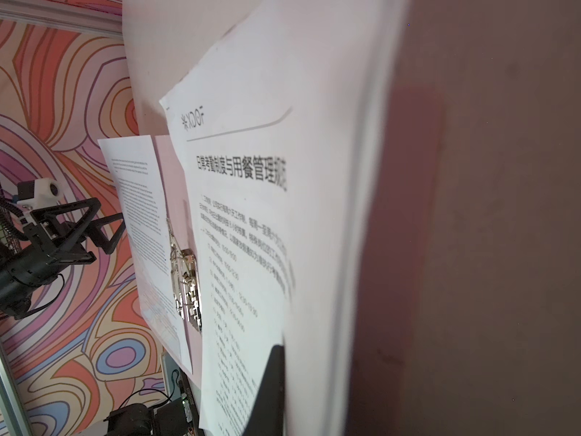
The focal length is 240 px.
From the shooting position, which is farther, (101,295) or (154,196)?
(101,295)

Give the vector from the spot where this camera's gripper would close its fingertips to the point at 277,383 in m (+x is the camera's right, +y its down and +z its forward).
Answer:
(0.001, -0.005, -0.023)

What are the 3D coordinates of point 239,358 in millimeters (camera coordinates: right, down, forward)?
(-32, 80, 148)

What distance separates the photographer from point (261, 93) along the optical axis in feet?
0.261

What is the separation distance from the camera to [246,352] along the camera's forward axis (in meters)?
0.138

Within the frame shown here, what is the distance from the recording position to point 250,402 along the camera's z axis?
14.9 centimetres

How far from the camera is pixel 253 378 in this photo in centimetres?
13.0

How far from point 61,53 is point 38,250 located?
18.05 inches

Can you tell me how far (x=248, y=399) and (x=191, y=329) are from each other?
11.9 centimetres

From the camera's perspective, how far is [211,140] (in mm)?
124

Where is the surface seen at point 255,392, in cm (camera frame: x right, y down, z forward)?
(-2.0, 9.1, 13.5)

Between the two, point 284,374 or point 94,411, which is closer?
point 284,374

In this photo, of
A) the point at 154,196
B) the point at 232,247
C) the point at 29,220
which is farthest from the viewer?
the point at 29,220

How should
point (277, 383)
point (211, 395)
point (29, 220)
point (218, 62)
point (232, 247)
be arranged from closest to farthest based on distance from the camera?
point (277, 383)
point (218, 62)
point (232, 247)
point (211, 395)
point (29, 220)

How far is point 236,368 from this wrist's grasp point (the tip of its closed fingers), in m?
0.077

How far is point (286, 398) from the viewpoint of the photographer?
77 mm

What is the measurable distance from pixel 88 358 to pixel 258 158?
87.3cm

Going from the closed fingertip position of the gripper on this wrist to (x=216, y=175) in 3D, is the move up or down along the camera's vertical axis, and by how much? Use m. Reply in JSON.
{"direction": "up", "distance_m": 0.071}

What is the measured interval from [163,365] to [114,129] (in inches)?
22.99

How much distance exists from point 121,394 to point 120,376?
0.059 m

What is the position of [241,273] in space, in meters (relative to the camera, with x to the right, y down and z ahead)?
(-0.026, 0.027, 0.126)

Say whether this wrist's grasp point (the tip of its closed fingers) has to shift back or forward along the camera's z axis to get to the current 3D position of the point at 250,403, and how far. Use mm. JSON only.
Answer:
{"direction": "forward", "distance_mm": 55}

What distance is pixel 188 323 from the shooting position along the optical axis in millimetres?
247

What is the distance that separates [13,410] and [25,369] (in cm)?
8.4

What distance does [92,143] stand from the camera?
0.581 meters

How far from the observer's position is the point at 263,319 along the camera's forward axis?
11.4cm

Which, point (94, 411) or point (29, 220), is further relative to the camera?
point (94, 411)
